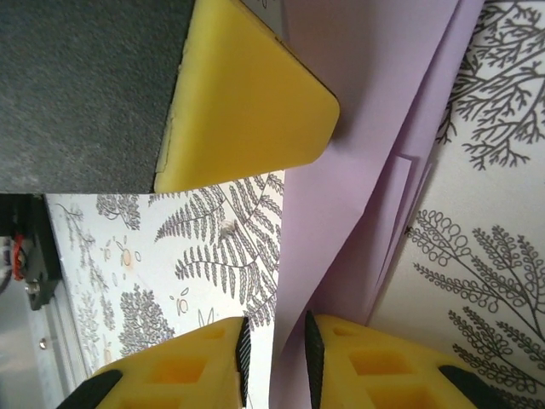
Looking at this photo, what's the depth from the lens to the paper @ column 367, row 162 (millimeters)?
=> 83 mm.
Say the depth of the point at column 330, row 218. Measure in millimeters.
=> 91 mm.
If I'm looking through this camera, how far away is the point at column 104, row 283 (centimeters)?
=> 20.5 cm.
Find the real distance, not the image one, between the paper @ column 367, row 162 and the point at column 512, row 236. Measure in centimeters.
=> 3.4 cm.
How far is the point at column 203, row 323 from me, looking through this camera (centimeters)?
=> 13.6 cm.
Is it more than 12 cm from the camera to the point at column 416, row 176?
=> Nope.
